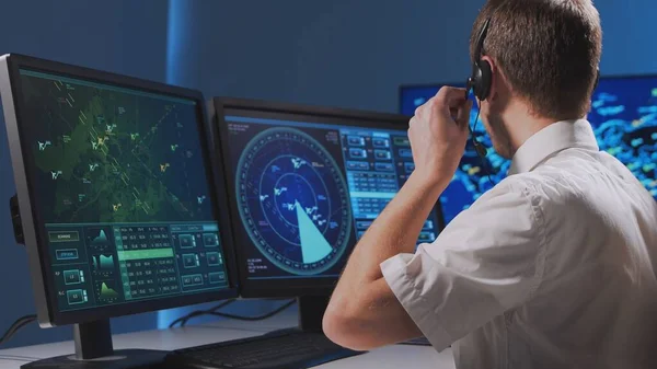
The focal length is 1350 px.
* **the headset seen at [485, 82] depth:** 2.0 meters
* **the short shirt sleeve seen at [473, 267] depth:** 1.7 meters
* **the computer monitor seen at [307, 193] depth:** 2.5 meters
